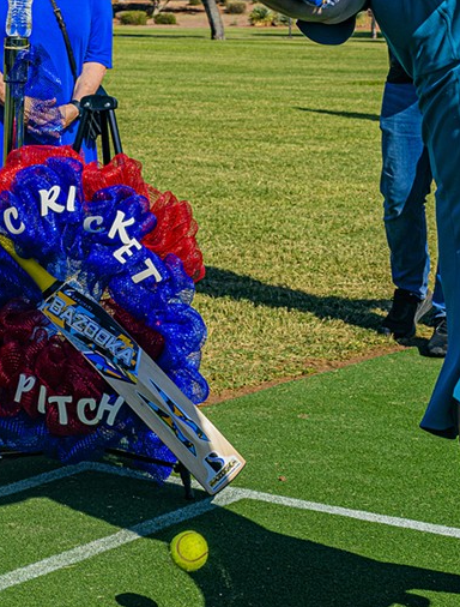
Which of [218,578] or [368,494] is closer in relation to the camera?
[218,578]

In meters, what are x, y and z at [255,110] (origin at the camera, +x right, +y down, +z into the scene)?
(0.47, -3.50, 25.26)

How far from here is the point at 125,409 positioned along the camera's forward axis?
17.5ft

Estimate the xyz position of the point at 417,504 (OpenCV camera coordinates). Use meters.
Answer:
(0.74, 0.80, 5.52)

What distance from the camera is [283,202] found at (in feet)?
46.4

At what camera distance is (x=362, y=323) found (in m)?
8.98

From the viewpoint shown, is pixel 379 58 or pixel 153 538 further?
pixel 379 58

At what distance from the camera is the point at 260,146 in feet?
63.1

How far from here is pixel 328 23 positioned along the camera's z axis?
3.52 m

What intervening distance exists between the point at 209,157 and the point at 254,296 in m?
8.29

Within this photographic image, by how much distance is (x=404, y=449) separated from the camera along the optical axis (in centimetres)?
631

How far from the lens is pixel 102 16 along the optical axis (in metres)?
6.58

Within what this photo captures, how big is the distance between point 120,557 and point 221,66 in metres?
36.9

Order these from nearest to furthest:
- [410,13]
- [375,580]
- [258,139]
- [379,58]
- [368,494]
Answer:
[410,13], [375,580], [368,494], [258,139], [379,58]

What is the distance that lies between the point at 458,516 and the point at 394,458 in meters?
0.82

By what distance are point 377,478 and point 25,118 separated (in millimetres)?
2171

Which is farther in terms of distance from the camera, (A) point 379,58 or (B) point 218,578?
(A) point 379,58

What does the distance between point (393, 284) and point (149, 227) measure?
4554 mm

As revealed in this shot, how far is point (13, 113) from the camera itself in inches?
228

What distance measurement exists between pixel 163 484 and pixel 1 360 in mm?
882

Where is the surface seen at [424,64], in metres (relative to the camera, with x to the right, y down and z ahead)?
(0.47, -0.58, 3.34)

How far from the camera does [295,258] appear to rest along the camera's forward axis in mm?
11047

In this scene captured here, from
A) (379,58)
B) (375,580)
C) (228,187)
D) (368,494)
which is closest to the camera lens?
(375,580)
